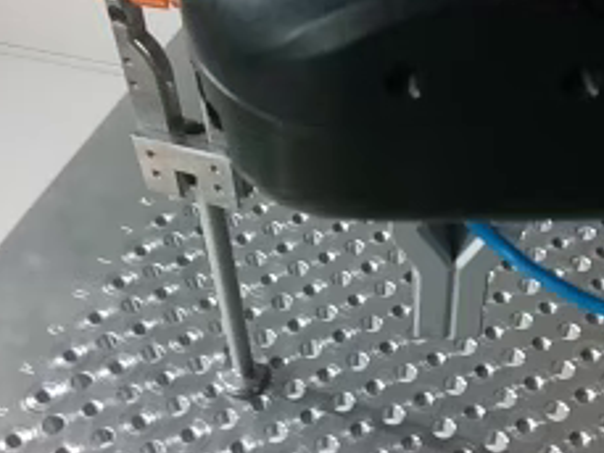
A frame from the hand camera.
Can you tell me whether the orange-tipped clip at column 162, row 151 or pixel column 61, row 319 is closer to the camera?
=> the orange-tipped clip at column 162, row 151
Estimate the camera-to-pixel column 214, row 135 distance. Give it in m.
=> about 0.222 metres
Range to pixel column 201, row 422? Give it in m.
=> about 0.305 metres
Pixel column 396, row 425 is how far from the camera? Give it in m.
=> about 0.299 metres
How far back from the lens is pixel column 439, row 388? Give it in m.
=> about 0.309 metres
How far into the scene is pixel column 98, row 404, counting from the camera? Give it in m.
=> about 0.315 metres
